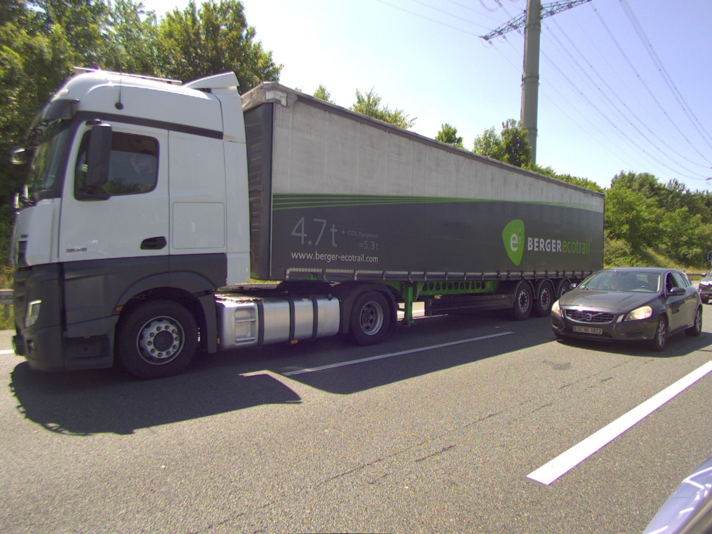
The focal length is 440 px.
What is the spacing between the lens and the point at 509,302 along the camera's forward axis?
11.2 metres

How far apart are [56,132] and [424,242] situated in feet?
20.9

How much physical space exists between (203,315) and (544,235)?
9.66 meters

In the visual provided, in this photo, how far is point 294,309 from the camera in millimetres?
6809

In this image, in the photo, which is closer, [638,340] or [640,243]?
[638,340]

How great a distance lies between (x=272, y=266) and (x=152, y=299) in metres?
1.72

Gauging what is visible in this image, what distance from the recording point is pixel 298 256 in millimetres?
6788

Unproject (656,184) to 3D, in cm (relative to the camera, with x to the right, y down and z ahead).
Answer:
(4874, -1296, 7314)

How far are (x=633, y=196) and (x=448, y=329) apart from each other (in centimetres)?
5167

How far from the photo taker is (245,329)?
20.4 ft

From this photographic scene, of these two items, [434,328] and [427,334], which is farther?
[434,328]

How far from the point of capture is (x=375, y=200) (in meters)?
7.89

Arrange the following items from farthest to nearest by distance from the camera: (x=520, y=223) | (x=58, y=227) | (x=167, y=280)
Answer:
(x=520, y=223)
(x=167, y=280)
(x=58, y=227)

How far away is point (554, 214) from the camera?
42.6 feet

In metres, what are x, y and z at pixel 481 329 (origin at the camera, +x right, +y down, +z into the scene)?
(2.77, 1.33, 9.89)

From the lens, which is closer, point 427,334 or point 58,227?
point 58,227

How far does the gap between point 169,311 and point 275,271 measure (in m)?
1.61

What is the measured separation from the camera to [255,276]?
6.36 meters

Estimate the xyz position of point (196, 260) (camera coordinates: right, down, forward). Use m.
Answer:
(-2.09, -0.09, 5.74)

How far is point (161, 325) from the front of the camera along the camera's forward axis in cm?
544

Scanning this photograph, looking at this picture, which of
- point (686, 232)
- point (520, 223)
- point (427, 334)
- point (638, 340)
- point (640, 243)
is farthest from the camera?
point (686, 232)

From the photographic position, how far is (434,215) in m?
9.10

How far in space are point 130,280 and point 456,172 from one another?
6884mm
